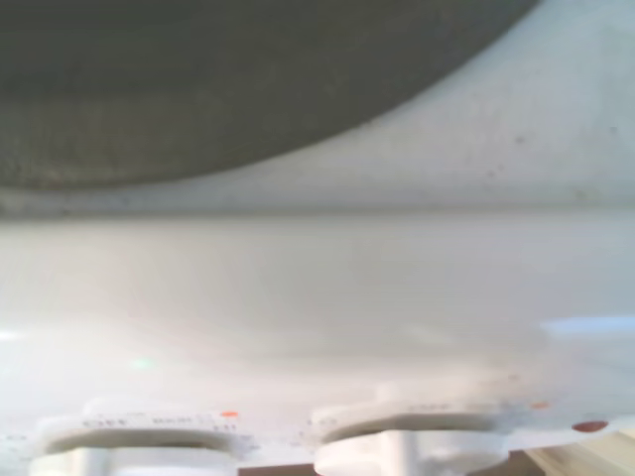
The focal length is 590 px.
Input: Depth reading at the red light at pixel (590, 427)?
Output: 160 millimeters
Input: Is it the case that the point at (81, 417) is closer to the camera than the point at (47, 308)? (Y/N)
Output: N
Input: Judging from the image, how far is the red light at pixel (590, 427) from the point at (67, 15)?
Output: 157 millimeters
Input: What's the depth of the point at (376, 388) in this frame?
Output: 118 millimeters
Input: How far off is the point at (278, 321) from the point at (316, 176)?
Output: 27 millimeters
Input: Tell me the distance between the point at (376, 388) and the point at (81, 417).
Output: 61 millimeters
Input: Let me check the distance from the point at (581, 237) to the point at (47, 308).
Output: 91 millimeters
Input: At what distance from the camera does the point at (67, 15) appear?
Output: 106 millimeters
